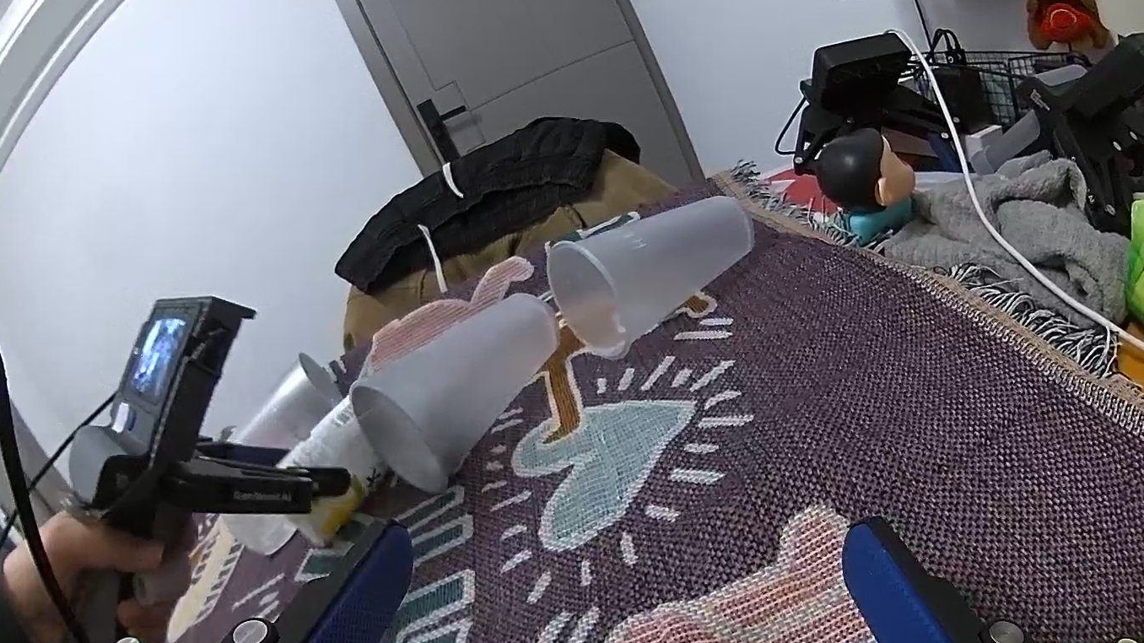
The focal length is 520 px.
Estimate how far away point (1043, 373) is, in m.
0.180
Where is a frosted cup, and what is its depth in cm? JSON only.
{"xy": [618, 283], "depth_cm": 31.2}
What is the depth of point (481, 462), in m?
0.323
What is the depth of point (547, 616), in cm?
19.9
